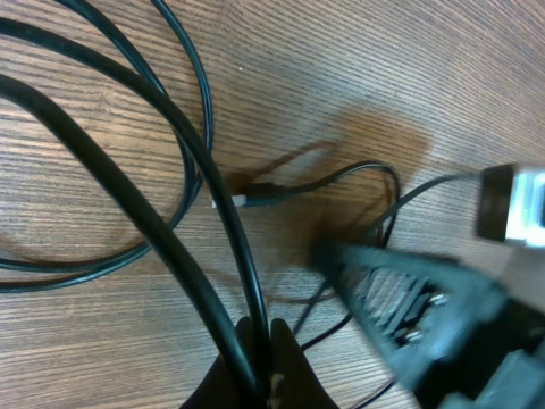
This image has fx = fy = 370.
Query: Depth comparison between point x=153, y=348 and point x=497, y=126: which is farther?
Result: point x=497, y=126
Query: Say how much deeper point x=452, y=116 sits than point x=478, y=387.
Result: about 73 millimeters
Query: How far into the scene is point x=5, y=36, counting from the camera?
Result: about 109 millimeters
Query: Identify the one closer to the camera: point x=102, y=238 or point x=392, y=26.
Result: point x=102, y=238
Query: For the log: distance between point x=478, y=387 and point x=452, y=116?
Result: about 152 millimeters
